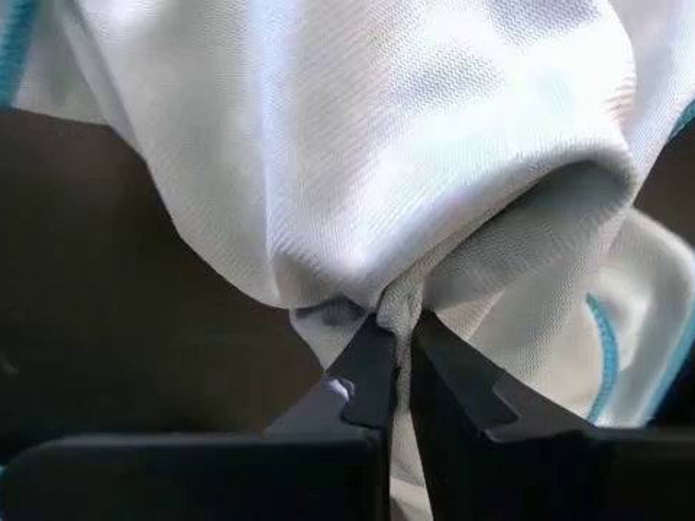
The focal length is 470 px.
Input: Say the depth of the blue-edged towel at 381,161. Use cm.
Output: 9.8 centimeters
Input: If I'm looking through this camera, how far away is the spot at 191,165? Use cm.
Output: 10.7 centimeters
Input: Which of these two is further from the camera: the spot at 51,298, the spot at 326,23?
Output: the spot at 51,298
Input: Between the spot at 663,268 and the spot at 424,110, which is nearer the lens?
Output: the spot at 424,110
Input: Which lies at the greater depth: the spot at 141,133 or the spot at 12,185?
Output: the spot at 12,185
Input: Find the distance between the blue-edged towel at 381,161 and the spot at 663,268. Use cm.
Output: 10.6 centimeters
